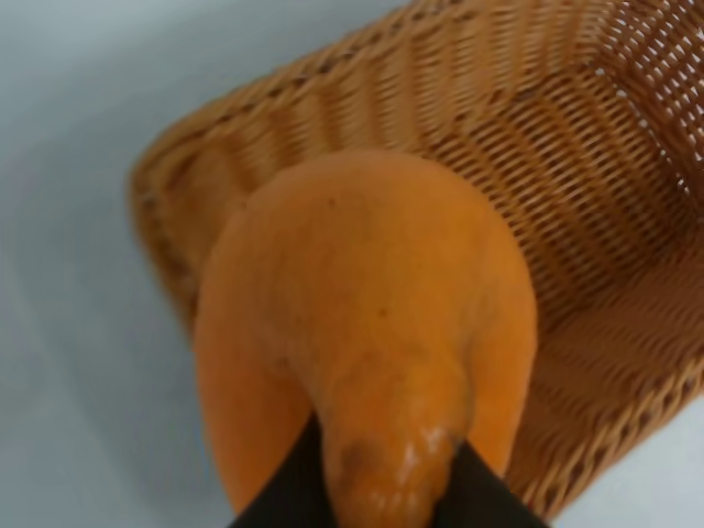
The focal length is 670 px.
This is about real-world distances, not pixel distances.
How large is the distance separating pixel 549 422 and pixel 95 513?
0.199 metres

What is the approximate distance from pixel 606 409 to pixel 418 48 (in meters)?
0.164

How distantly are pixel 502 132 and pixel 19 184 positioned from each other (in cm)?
24.3

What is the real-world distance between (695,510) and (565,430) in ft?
0.366

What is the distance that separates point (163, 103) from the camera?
13.46 inches

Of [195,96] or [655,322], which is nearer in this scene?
[655,322]

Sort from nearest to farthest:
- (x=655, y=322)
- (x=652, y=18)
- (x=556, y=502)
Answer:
(x=556, y=502)
(x=655, y=322)
(x=652, y=18)

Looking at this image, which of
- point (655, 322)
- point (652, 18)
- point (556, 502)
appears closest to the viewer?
point (556, 502)

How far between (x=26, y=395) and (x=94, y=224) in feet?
0.275

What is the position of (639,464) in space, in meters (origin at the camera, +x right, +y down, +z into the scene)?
(0.139, 0.098, 0.325)

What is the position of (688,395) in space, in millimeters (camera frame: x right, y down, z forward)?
(132, 53, 264)

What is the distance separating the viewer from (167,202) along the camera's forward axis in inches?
9.81

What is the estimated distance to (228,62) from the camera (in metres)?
0.350

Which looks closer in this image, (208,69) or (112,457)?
(112,457)

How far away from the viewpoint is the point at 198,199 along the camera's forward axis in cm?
27.0

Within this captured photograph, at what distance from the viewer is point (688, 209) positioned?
0.362 metres

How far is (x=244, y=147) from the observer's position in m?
0.266

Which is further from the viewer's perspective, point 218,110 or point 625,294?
point 625,294

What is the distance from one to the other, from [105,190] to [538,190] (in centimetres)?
21.9

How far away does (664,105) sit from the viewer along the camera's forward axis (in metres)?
0.356

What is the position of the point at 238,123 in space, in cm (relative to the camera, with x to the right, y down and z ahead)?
(-4.2, -5.2, 25.4)

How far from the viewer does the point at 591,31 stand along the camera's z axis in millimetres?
354

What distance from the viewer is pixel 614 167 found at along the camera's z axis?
0.358 meters
